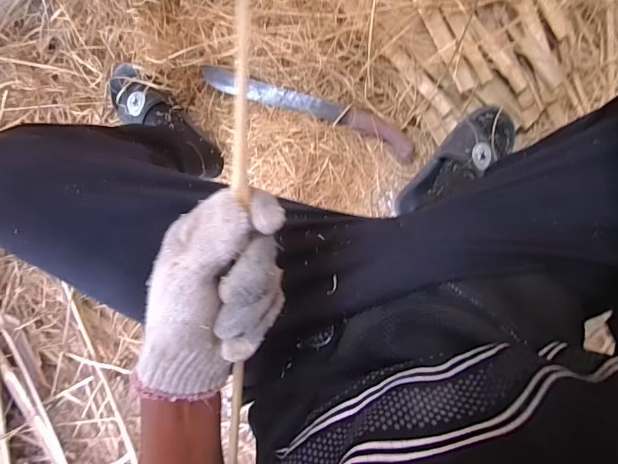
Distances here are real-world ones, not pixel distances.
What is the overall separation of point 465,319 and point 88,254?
322 mm

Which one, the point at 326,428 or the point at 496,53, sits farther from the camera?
the point at 496,53

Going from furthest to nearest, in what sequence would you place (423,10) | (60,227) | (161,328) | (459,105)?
(459,105) → (423,10) → (60,227) → (161,328)

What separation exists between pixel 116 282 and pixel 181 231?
115mm

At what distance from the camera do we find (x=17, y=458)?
2.785 feet

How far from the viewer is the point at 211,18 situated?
0.72 meters

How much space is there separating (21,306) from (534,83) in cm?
106.1

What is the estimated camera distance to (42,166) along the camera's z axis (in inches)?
12.26

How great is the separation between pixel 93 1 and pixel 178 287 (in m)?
0.75

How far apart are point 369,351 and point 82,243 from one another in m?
0.26

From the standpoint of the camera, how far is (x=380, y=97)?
74.7 cm

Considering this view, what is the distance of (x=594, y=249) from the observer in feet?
1.26

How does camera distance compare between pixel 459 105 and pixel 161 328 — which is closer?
pixel 161 328

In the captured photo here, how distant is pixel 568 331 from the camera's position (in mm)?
390

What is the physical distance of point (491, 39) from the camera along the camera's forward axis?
68.3cm

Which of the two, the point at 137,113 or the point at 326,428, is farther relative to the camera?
the point at 137,113

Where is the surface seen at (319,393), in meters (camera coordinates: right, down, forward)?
(0.010, 0.147, 0.399)

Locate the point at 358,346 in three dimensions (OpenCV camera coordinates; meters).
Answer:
(0.046, 0.105, 0.397)

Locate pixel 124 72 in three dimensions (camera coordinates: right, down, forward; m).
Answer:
(-0.339, -0.296, 0.745)

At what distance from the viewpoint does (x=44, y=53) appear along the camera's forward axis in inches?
30.89

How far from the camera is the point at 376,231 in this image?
420mm

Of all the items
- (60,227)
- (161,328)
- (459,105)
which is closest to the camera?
(161,328)

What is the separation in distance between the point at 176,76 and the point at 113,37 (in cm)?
14.5
